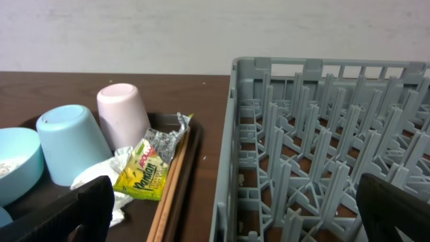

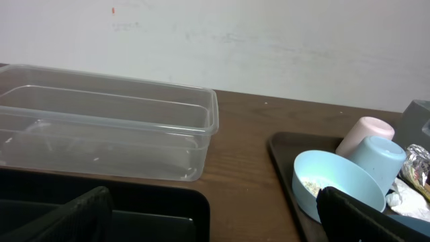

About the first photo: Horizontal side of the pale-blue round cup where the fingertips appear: right
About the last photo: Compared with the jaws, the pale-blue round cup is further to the right in the image.
